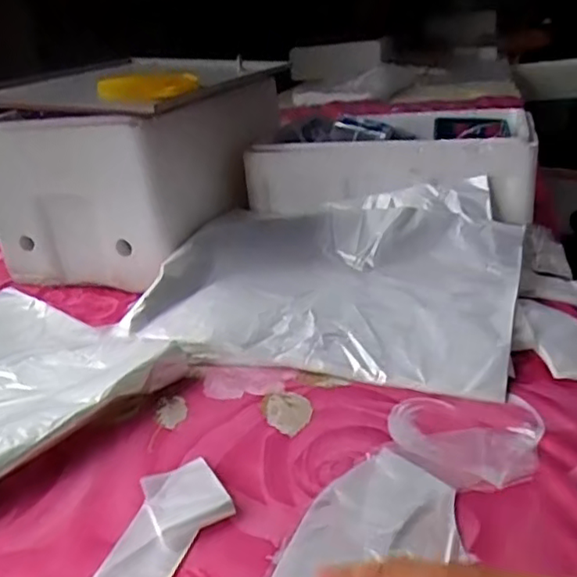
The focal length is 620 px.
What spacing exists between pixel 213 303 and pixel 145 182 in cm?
17.8

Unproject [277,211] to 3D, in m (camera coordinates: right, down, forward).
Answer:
(-0.016, -0.108, 0.861)

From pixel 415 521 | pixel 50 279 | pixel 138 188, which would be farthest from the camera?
pixel 50 279

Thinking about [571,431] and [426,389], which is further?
[426,389]

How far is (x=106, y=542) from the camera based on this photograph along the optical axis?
1.460ft

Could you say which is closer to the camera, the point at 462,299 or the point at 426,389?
the point at 426,389

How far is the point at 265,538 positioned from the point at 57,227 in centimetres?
51.5

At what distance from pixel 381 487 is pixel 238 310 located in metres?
0.286

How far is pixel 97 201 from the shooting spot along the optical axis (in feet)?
2.464

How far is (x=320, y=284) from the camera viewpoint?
2.328 ft

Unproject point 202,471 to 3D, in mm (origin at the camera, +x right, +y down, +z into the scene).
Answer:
(-69, 147, 495)

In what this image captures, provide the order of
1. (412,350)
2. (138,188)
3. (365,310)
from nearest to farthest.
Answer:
(412,350) → (365,310) → (138,188)

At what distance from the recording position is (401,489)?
46.0 cm

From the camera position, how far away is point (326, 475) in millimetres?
489

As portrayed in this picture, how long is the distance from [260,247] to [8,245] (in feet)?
1.173

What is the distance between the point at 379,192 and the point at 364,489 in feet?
1.483

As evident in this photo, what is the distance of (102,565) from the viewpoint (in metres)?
0.425

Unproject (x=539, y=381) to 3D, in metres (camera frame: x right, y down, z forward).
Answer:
(0.231, 0.086, 0.569)

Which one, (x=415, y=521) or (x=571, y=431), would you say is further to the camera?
(x=571, y=431)

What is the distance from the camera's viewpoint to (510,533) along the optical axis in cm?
42.2

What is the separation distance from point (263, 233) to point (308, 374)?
0.801 feet

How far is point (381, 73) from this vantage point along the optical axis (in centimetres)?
200.4

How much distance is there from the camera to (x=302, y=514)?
449 mm
